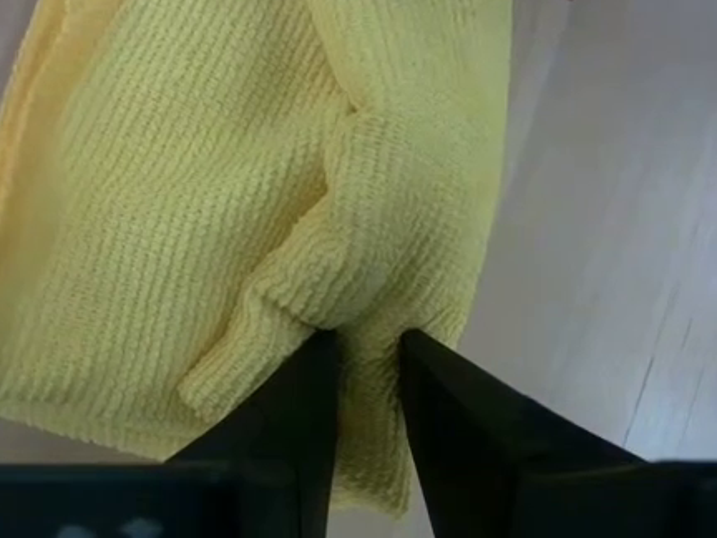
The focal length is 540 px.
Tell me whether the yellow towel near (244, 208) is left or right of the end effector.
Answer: left
